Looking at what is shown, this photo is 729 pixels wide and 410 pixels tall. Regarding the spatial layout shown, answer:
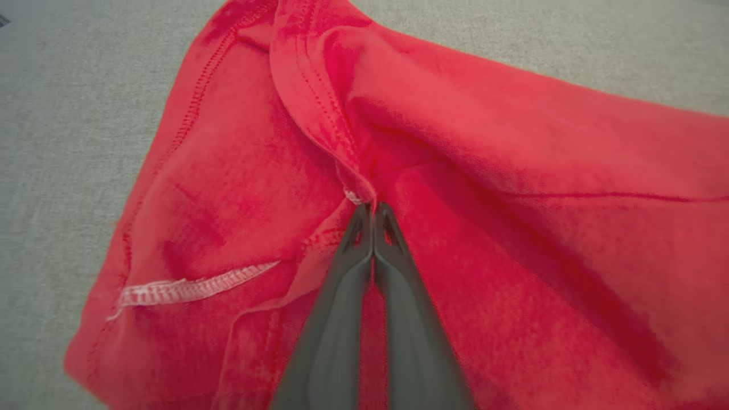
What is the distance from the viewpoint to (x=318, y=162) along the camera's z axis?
0.417ft

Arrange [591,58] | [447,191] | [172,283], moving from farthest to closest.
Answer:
[591,58] > [447,191] > [172,283]

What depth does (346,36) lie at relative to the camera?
0.14 metres

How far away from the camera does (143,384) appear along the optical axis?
3.35 inches

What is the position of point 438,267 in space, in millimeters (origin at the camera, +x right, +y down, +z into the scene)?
(28, 27, 107)

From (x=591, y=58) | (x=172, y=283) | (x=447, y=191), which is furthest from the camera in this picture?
(x=591, y=58)

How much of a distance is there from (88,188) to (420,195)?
150 millimetres

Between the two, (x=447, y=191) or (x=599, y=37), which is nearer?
(x=447, y=191)

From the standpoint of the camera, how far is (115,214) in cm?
11.8

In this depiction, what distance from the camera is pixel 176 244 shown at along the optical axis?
0.340 ft

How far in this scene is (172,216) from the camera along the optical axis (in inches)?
4.20

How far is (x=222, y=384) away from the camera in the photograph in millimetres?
92

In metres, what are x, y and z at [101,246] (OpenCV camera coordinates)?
(-0.112, 0.021, 0.114)

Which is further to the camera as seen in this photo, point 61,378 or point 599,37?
point 599,37

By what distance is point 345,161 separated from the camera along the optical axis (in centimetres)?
11.6

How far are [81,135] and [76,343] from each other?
0.10 m

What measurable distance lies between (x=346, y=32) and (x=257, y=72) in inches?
1.99

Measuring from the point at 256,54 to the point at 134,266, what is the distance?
0.12 m

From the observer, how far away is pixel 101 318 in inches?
3.53

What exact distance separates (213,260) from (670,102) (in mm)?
230

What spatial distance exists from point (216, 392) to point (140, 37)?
0.19 meters

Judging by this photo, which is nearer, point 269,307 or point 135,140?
point 269,307

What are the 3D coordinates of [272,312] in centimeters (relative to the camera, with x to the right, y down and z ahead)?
(-3.4, 4.3, 10.3)
